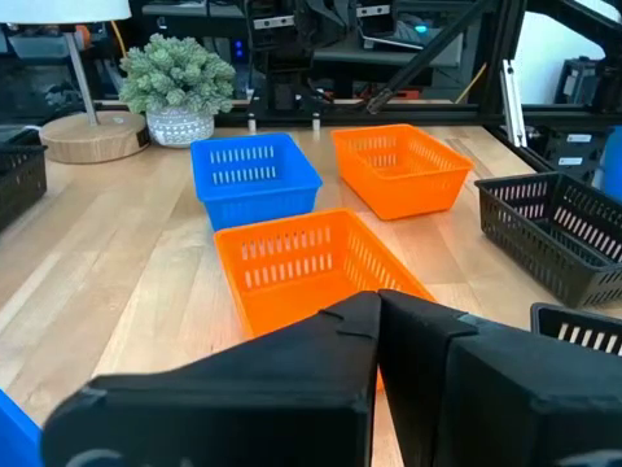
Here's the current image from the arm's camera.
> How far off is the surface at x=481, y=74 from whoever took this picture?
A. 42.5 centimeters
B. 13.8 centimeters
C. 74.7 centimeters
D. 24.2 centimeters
C.
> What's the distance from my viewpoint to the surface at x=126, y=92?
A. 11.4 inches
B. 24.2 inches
B.
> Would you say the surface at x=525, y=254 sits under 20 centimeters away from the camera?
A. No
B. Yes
A.
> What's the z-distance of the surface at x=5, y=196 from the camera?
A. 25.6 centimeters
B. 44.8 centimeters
B.
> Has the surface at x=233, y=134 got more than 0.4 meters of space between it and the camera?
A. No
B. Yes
B.
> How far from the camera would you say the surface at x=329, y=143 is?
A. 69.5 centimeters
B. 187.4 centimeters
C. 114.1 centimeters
A.
